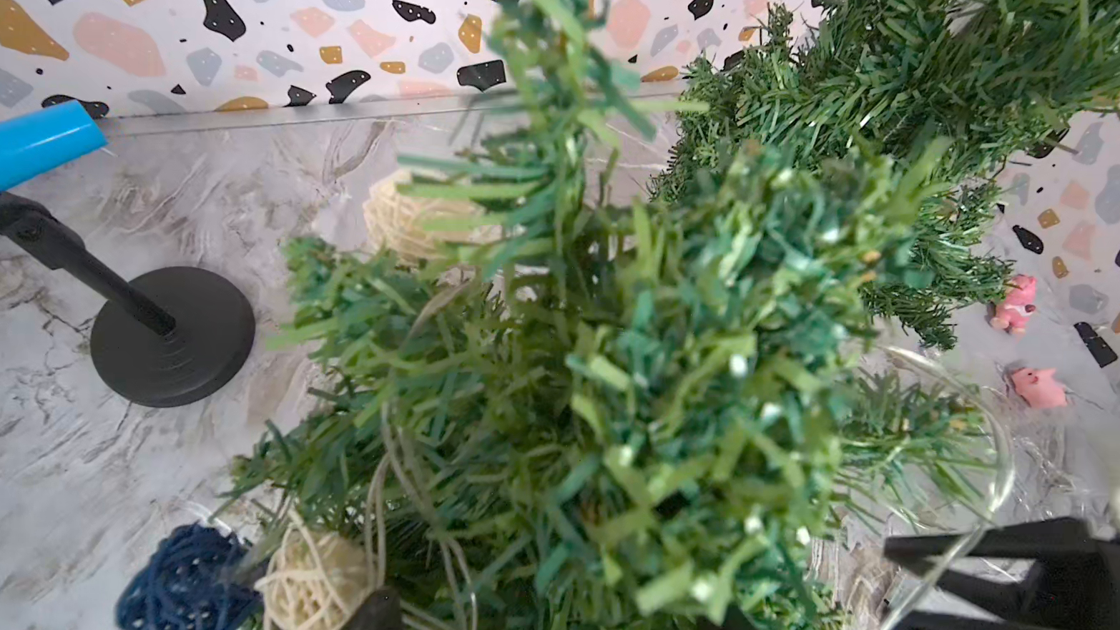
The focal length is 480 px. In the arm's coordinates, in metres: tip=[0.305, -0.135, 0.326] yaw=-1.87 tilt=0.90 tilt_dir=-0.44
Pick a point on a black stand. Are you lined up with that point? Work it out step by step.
Black stand: at (176, 320)
Going straight down, the gripper lands at: (483, 581)
Offset right in the picture ≈ -0.259 m
Offset up in the picture ≈ 0.181 m
Picture right, in the arm's axes = (cos(yaw), sin(yaw)) = (cos(-1.87), sin(-1.87)) = (-0.295, -0.956)
Picture up, in the arm's axes = (-sin(yaw), cos(yaw)) = (0.956, -0.295)
Move = offset right × picture right + offset up × picture up = -0.259 × (-0.295, -0.956) + 0.181 × (0.956, -0.295) = (0.249, 0.194) m
Target = tip + move = (0.305, -0.135) + (0.249, 0.194) = (0.554, 0.059) m
Distance to move = √(0.249² + 0.194²) = 0.316 m
Lined up (within 0.02 m)? 0.316 ≥ 0.02, so no
